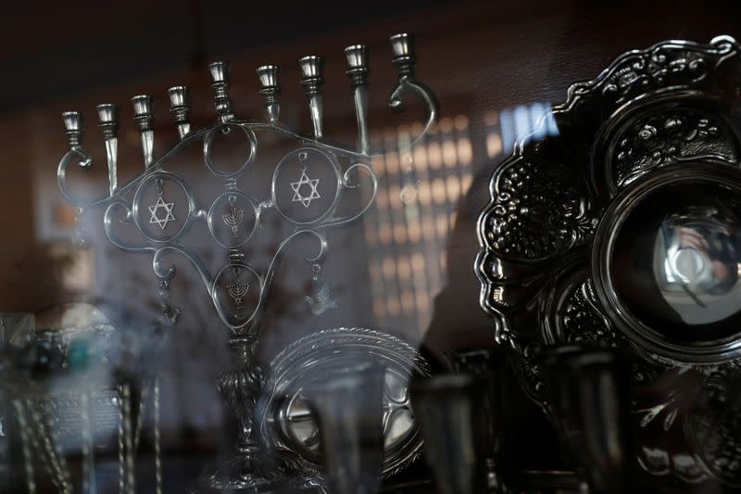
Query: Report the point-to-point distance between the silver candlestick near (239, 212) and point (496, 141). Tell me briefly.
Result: 189 mm
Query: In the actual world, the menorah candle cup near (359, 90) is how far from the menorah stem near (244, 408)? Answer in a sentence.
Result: That's roughly 211 mm.
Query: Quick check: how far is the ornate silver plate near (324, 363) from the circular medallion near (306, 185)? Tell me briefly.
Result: Around 147 mm.
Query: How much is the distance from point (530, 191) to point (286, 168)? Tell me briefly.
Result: approx 199 mm
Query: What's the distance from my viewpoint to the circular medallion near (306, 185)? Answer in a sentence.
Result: Its depth is about 878 mm.
